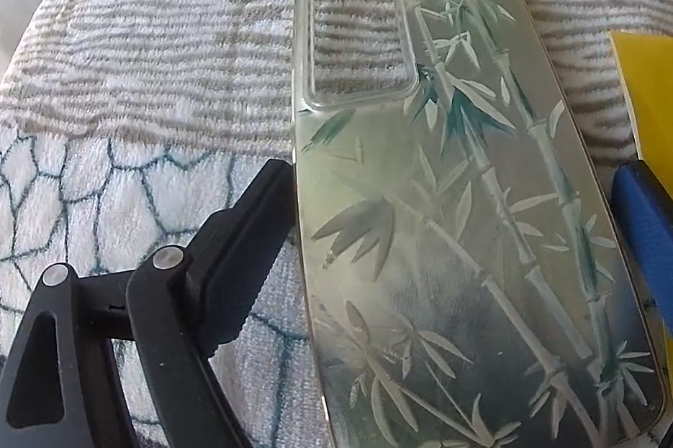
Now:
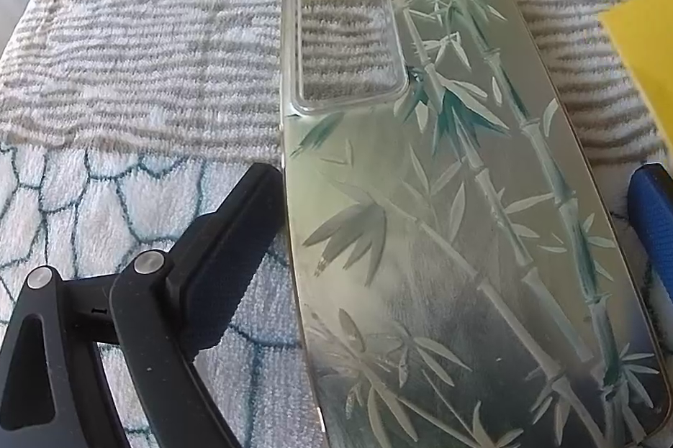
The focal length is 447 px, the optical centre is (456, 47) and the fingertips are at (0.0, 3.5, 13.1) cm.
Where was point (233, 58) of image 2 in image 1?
[262, 51]
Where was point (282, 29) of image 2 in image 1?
[296, 23]
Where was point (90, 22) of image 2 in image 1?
[112, 11]
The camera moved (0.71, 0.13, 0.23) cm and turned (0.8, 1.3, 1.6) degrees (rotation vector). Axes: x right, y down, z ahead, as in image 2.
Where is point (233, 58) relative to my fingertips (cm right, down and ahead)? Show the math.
In image 1: (262, 51)
Lens distortion: too large to triangulate
Depth ≈ 14.1 cm
Right of the camera ≈ -7.7 cm
Down from the camera ≈ 0.4 cm
Offset = (right, down, depth) - fingertips = (-7.7, 0.4, 14.1) - (0.0, 3.5, 13.1) = (-7.7, -3.1, 1.0) cm
Between the fingers? no
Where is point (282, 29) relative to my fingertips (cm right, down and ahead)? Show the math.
In image 1: (296, 23)
Lens distortion: too large to triangulate
Depth ≈ 14.5 cm
Right of the camera ≈ -6.0 cm
Down from the camera ≈ -0.6 cm
Offset = (right, down, depth) - fingertips = (-6.0, -0.6, 14.5) - (0.0, 3.5, 13.1) = (-6.0, -4.1, 1.4) cm
Between the fingers? no
